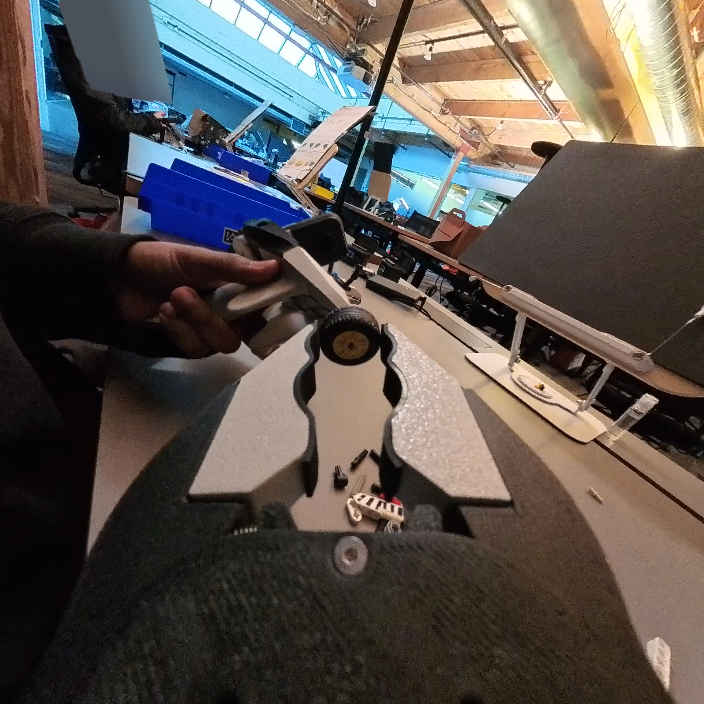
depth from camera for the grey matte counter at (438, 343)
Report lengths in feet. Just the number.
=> 1.9
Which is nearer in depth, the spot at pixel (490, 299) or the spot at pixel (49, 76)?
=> spot at pixel (490, 299)
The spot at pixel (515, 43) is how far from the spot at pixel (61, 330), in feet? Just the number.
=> 19.8
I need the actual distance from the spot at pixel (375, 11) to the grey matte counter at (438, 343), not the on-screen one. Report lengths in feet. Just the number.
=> 22.1
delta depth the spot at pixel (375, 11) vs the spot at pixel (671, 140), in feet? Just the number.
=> 4.3
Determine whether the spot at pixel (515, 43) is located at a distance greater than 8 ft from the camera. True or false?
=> true
